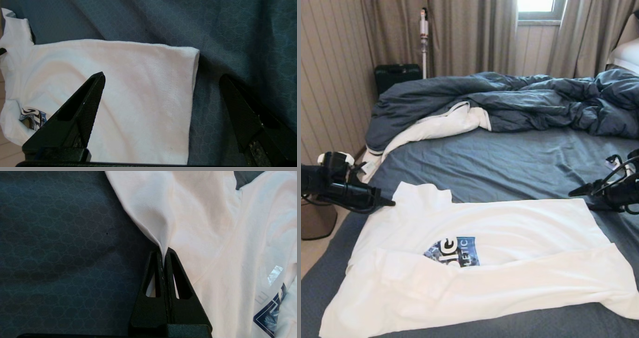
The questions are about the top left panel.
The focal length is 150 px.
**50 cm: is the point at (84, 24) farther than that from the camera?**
No.

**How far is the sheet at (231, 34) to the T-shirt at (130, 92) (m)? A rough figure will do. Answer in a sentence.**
From the sheet at (231, 34) to the T-shirt at (130, 92) it is 0.12 m.

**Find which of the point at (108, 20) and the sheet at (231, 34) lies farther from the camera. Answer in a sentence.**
Of the point at (108, 20) and the sheet at (231, 34), the one farther from the camera is the point at (108, 20).

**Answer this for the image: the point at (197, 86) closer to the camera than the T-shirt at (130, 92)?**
Yes.

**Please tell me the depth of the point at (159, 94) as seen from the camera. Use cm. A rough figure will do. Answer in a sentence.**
The point at (159, 94) lies at roughly 15 cm from the camera.

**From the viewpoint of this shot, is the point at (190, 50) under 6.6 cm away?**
No.

